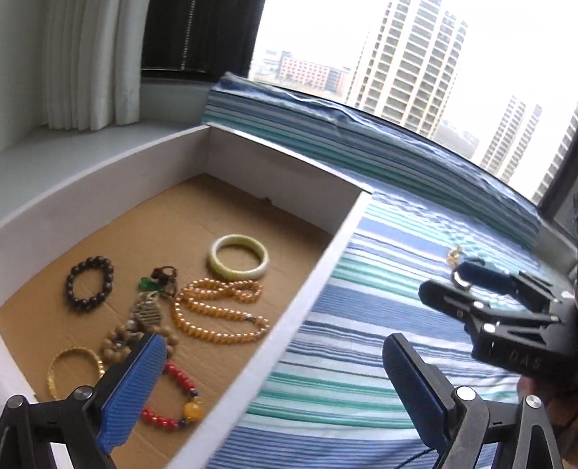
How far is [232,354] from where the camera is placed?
257mm

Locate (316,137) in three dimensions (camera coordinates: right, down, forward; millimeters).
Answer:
(74, -254, 690)

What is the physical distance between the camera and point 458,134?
78.6cm

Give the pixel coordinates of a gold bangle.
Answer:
(72,371)

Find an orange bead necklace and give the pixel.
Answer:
(217, 311)

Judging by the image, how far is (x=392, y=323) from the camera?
34.8cm

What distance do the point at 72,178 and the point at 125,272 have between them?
0.142 meters

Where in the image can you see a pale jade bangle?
(238, 256)

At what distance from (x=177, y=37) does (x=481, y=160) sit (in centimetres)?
112.7

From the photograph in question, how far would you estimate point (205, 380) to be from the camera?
22.7 centimetres

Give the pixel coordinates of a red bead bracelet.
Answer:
(172, 398)

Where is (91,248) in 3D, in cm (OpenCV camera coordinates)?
(-26.6, 1.4, 30.4)

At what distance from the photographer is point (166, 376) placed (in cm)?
21.8

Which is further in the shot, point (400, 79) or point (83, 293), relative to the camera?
point (400, 79)

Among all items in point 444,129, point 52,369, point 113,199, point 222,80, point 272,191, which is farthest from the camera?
point 444,129

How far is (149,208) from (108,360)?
0.255 meters

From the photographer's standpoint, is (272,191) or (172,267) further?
(272,191)

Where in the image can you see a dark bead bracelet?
(90, 283)

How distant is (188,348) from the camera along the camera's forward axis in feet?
0.811

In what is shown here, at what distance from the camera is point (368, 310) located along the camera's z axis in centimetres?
35.5

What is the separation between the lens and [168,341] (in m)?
0.239

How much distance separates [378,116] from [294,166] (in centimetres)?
52.6
